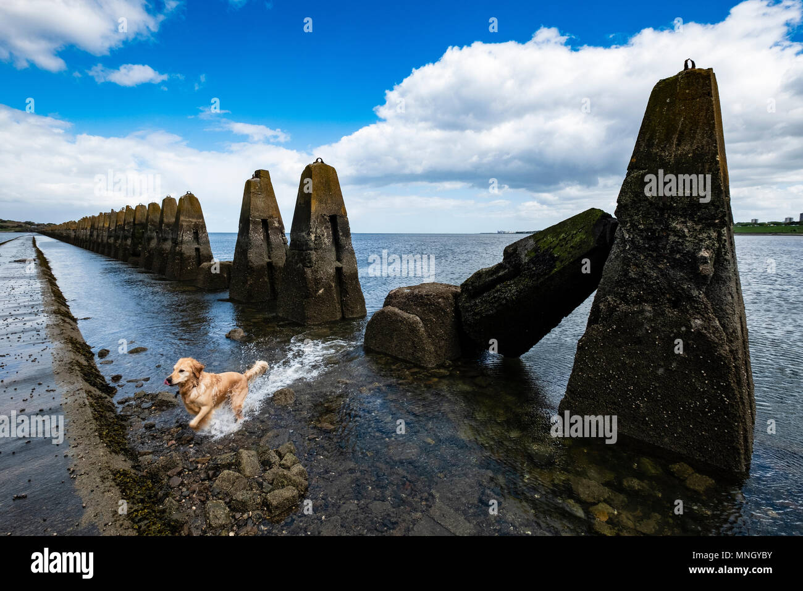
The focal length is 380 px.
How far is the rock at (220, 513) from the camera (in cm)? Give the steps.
Edge pixels: (218, 500), (218, 529)
Physical span ≈ 29.4 cm
Span in the image = 529 - 500 = 29 px
Distance = focal length * physical span / span in the image = 380 * 29.4 / 29 = 385.2 cm
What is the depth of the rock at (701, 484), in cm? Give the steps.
Edge pixels: (687, 476), (712, 487)
Physical span ≈ 31.7 cm
Span in the image = sqrt((712 - 687)^2 + (487 - 476)^2) = 27 px
Distance = focal length * physical span / span in the image = 380 * 31.7 / 27 = 446.1 cm
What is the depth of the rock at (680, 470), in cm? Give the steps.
Edge pixels: (671, 464), (686, 479)
Physical span ≈ 27.2 cm
Span in the image = sqrt((686 - 671)^2 + (479 - 464)^2) = 21 px
Distance = focal length * physical span / span in the image = 380 * 27.2 / 21 = 492.2 cm
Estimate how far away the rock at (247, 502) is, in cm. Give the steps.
Edge pixels: (230, 501), (260, 501)
Physical span ≈ 31.9 cm
Span in the image = 260 - 230 = 30 px
Distance = focal length * physical span / span in the image = 380 * 31.9 / 30 = 404.1 cm
